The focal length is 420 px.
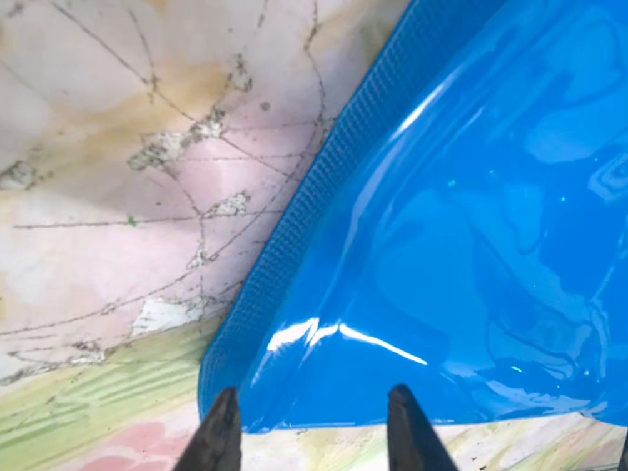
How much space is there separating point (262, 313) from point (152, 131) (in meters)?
0.06

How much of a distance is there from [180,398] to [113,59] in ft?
0.38

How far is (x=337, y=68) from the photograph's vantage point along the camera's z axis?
0.329 feet

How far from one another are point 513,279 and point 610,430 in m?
0.43

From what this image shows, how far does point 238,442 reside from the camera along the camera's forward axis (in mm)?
97

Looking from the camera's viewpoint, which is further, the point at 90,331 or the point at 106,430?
the point at 106,430

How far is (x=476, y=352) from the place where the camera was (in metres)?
0.19

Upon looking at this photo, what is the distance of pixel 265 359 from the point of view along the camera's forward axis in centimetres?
14.0

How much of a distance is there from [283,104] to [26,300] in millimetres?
80

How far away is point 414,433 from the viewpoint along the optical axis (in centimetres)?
8.4

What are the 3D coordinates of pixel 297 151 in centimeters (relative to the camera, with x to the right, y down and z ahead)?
(-0.5, -2.2, 11.2)

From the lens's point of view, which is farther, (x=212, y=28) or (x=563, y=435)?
(x=563, y=435)

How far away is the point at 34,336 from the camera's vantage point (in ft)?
0.39

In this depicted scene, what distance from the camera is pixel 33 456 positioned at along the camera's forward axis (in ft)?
0.49

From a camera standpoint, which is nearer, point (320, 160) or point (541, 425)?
point (320, 160)

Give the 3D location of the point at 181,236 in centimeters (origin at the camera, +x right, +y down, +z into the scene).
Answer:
(-3.6, -0.1, 11.5)

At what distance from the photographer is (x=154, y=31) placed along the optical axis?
8.1 cm

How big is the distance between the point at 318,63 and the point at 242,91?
0.02m

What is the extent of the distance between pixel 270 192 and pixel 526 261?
0.340 feet

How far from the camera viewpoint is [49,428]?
144 mm

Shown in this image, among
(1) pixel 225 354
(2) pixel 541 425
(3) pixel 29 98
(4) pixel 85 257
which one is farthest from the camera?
(2) pixel 541 425

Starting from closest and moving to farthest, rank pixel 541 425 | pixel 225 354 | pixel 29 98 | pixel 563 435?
pixel 29 98, pixel 225 354, pixel 541 425, pixel 563 435

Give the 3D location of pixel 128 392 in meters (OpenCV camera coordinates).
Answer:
(-0.061, 0.047, 0.147)
